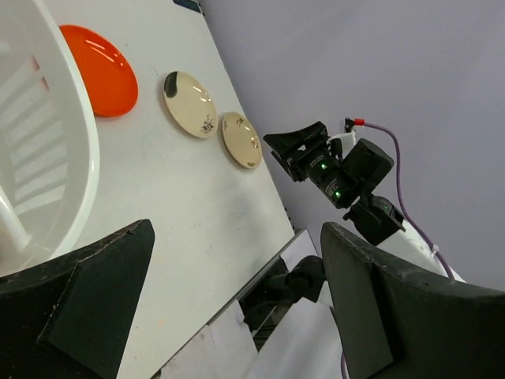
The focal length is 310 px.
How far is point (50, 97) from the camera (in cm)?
29.8
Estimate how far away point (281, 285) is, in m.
0.65
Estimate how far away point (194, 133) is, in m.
0.65
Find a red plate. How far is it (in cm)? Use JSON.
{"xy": [98, 68], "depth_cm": 49.8}
